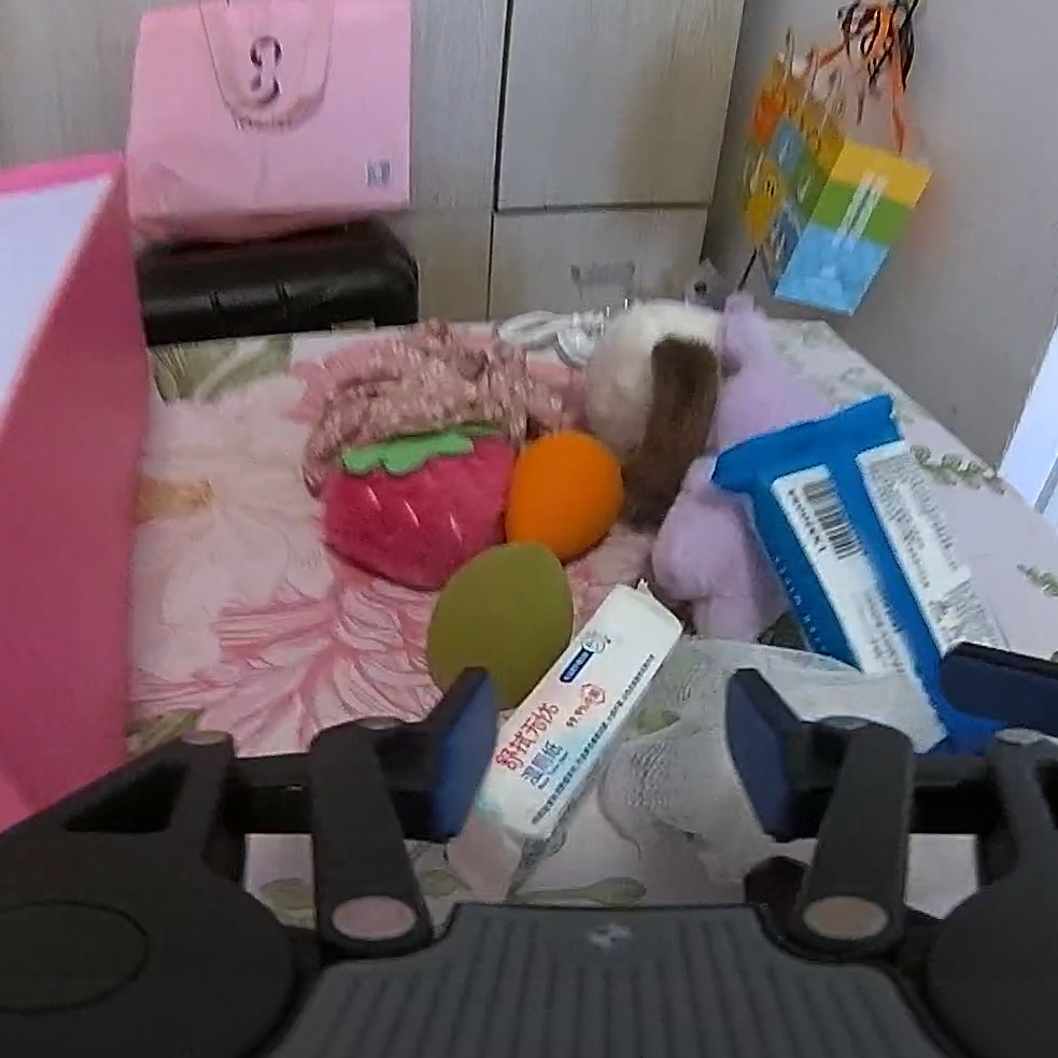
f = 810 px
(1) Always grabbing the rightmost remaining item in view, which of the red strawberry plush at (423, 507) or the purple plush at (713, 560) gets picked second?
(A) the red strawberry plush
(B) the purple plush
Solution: A
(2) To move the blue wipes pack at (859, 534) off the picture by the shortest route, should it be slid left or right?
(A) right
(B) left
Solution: A
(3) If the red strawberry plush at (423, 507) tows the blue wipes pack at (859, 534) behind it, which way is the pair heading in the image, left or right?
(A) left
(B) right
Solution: A
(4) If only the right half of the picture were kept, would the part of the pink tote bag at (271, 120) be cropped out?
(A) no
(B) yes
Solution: B
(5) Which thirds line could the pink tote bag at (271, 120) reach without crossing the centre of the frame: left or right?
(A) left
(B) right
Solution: A
